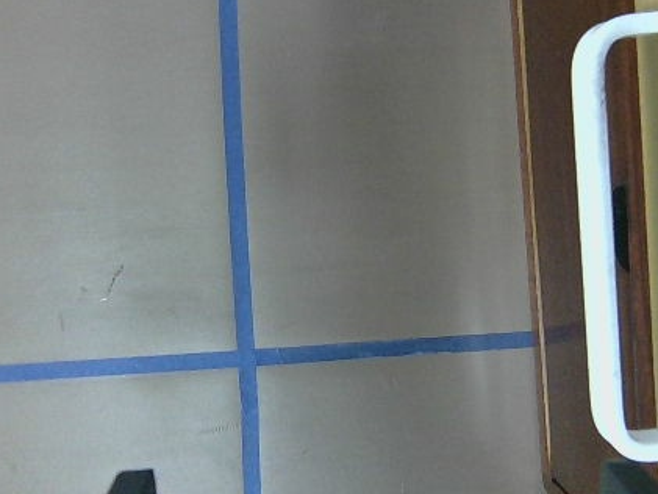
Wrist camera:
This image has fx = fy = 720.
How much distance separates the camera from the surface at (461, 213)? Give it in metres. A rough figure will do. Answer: 0.42 m
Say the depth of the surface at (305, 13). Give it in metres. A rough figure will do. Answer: 0.40 m
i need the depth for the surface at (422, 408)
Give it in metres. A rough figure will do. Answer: 0.43 m
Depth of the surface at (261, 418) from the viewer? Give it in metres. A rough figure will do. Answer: 0.42 m
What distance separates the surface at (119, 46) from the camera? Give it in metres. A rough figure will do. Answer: 0.39 m
